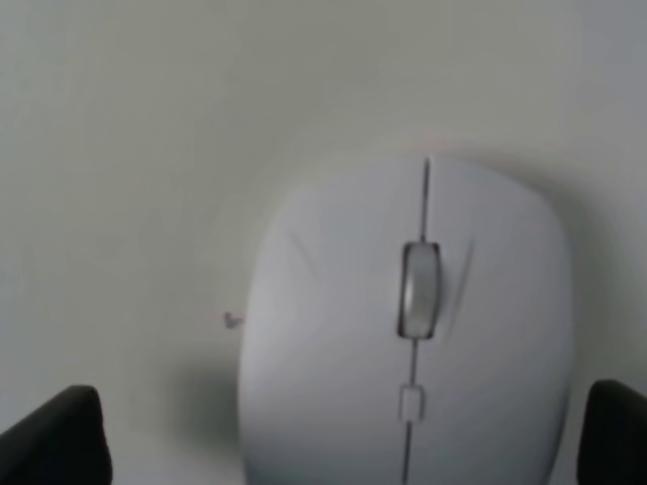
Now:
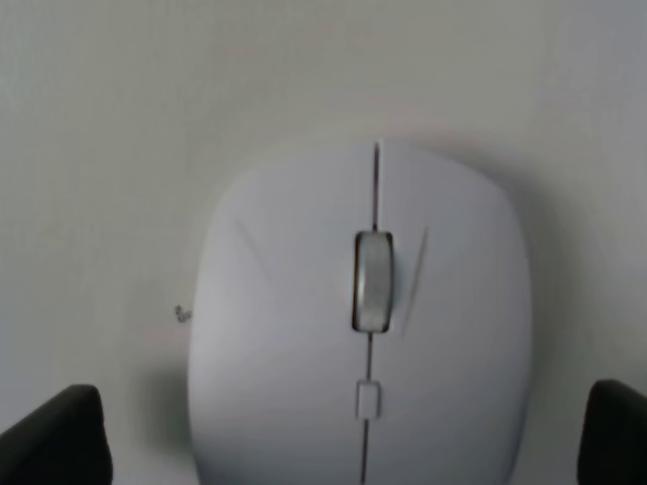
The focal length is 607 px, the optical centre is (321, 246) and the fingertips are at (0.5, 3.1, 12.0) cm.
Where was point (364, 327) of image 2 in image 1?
[410, 334]
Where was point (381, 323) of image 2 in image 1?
[426, 330]
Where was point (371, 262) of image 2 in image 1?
[418, 272]
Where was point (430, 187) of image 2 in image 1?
[477, 199]
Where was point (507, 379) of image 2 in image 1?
[549, 383]
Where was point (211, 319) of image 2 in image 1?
[262, 322]
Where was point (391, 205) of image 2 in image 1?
[440, 218]
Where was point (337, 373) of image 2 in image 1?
[384, 377]
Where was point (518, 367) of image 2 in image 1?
[559, 371]
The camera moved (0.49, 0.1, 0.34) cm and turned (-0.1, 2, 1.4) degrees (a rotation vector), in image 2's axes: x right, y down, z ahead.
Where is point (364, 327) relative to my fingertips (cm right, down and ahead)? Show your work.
Same point in image 1: (410, 334)
Lens distortion: small
With the camera's turn undone = (410, 334) rotated by (0.1, -2, -1.4) degrees = (391, 331)
Parallax in x = 391 - 364 = 27 px
Pixels from centre = 391 - 321 = 70 px
Depth = (focal length · move right - pixels from centre · move ahead) / parallax = (607 · 0.49 - 70 · 0.34) / 27 = (297.43 - 23.8) / 27 = 273.63 / 27 = 10.1 cm
Right of the camera = (x - centre x) · depth / focal length = (364 - 321) · 10.1 / 607 = 0.7 cm
Down from the camera = (y - centre y) · depth / focal length = (327 - 246) · 10.1 / 607 = 1.3 cm
Offset = (right, down, depth) - fingertips = (0.7, 1.3, 10.1) - (0.5, 3.1, 12.0) = (0.2, -1.8, -1.9) cm
Between the fingers? no
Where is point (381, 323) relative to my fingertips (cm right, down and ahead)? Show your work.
Same point in image 1: (426, 330)
Lens distortion: small
With the camera's turn undone = (426, 330) rotated by (0.1, -2, -1.4) degrees = (406, 326)
Parallax in x = 406 - 381 = 25 px
Pixels from centre = 406 - 321 = 85 px
Depth = (focal length · move right - pixels from centre · move ahead) / parallax = (607 · 0.49 - 85 · 0.34) / 25 = (297.43 - 28.9) / 25 = 268.53 / 25 = 10.7 cm
Right of the camera = (x - centre x) · depth / focal length = (381 - 321) · 10.7 / 607 = 1.1 cm
Down from the camera = (y - centre y) · depth / focal length = (323 - 246) · 10.7 / 607 = 1.4 cm
Offset = (right, down, depth) - fingertips = (1.1, 1.4, 10.7) - (0.5, 3.1, 12.0) = (0.6, -1.7, -1.3) cm
Between the fingers? no
